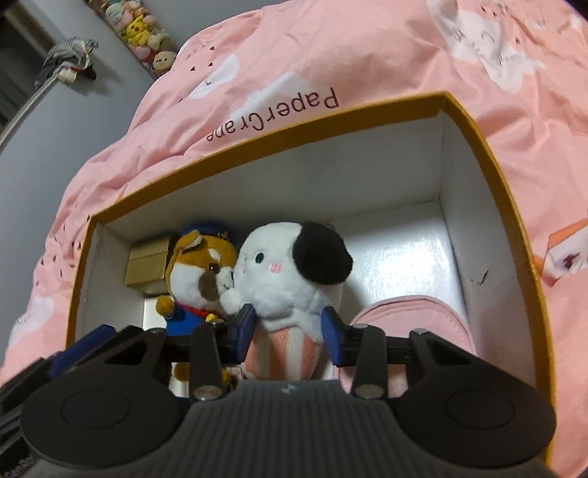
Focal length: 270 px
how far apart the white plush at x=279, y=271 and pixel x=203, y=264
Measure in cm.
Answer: 6.7 cm or so.
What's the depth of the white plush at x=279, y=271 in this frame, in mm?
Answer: 159 mm from the camera.
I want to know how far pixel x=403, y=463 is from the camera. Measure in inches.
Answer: About 1.4 in from the camera.
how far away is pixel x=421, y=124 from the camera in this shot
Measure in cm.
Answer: Close to 13.2 cm.
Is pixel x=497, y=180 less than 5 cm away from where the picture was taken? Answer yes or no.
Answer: No.
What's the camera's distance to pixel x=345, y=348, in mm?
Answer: 95 mm, roughly.
